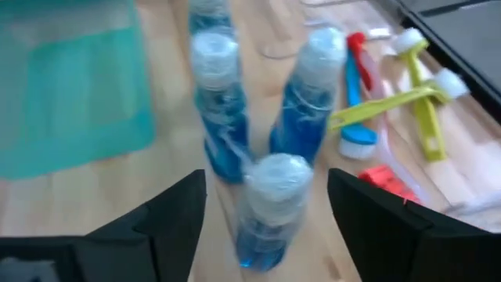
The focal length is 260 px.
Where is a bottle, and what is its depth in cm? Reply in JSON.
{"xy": [298, 131], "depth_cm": 20.7}
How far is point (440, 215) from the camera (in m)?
0.068
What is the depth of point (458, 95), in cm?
31.0
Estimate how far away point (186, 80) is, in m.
0.363
